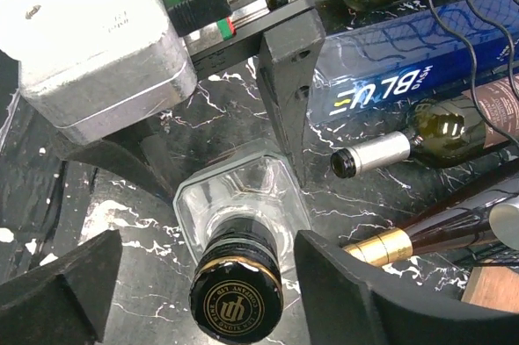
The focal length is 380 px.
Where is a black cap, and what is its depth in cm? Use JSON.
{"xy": [235, 287], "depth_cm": 11.2}
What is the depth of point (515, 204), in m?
0.243
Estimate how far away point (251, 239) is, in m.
0.137
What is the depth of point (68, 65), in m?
0.091
